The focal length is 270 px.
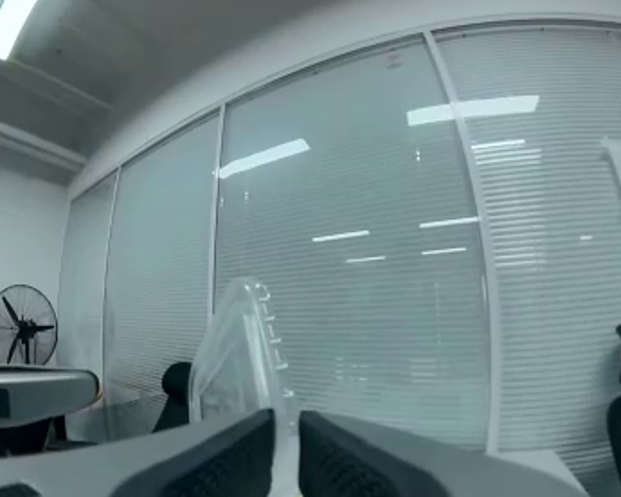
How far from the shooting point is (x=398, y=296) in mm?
869

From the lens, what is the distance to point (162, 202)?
1.489m

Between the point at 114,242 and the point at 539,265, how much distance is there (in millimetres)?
2303

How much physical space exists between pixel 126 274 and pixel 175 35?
7.288 feet

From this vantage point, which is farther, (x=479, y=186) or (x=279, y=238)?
(x=279, y=238)

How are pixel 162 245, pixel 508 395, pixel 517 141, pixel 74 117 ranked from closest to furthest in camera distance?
1. pixel 508 395
2. pixel 517 141
3. pixel 162 245
4. pixel 74 117

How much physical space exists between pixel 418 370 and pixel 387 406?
158 millimetres

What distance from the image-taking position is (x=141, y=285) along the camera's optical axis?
4.655ft

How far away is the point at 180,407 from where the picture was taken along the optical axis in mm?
942

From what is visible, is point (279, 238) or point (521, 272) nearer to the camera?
point (521, 272)

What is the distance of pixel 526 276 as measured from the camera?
0.722m

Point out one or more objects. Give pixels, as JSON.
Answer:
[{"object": "clear plastic sleeve", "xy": [240, 346]}]

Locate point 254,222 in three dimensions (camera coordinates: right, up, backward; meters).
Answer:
(-0.242, 0.116, -1.171)

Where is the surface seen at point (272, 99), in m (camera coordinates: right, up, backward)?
(-0.185, 0.766, -1.312)

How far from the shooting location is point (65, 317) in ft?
6.113

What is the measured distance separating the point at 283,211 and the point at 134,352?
1.216 meters

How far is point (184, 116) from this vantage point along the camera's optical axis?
63.15 inches

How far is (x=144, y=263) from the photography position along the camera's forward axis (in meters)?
1.442
